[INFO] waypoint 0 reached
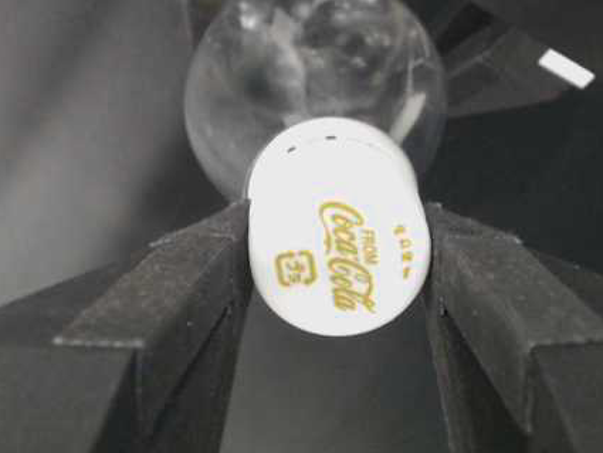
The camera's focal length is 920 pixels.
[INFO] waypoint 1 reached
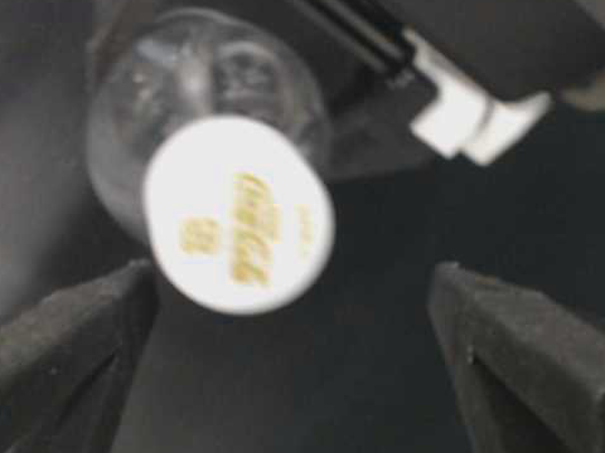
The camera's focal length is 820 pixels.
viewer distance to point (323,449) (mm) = 378
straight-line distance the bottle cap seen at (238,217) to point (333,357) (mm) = 230
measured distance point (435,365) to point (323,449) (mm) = 65
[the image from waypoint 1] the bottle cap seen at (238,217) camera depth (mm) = 148
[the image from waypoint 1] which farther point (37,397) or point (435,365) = point (435,365)
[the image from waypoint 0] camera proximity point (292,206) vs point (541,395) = point (541,395)
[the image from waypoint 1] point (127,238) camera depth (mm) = 340
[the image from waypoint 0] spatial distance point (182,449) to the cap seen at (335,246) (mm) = 40
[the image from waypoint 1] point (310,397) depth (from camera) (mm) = 371
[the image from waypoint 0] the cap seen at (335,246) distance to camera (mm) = 142
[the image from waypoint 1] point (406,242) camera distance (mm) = 361
